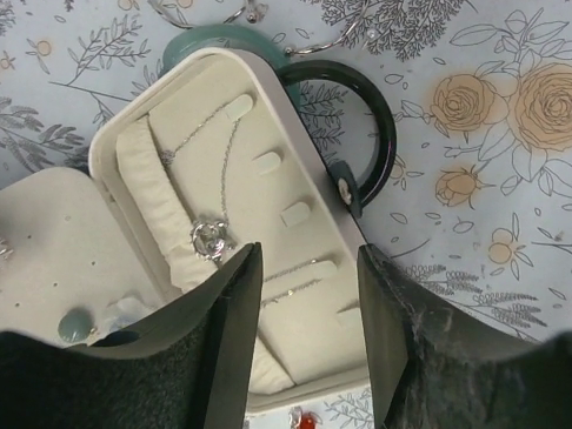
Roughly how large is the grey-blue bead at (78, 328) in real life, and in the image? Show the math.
Physical size ≈ 1.6 cm
Endpoints: (65, 315), (88, 337)
Size in the image = √((88 - 65)² + (337 - 315)²) = 32 px
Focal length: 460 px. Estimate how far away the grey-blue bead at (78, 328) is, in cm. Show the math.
Depth = focal length × physical size / size in the image = 460 × 1.6 / 32 = 23.0 cm
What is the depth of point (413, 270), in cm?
23.1
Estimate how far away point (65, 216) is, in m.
0.22
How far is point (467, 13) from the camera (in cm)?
20.7
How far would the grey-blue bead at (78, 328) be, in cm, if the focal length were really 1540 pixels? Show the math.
Depth = focal length × physical size / size in the image = 1540 × 1.6 / 32 = 77.0 cm
